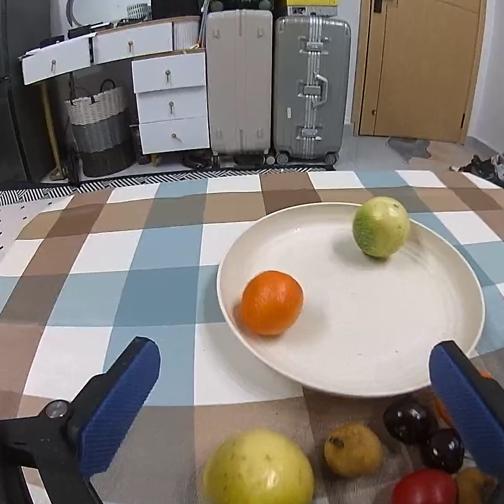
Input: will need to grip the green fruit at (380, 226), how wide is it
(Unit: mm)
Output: 59 millimeters
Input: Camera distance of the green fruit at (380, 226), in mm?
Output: 300 millimeters
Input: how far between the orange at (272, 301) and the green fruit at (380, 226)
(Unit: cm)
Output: 13.3 centimeters
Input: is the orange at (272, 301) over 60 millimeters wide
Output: no
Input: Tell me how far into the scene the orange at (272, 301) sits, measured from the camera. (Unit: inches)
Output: 9.1 inches
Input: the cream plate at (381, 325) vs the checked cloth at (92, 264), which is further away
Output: the checked cloth
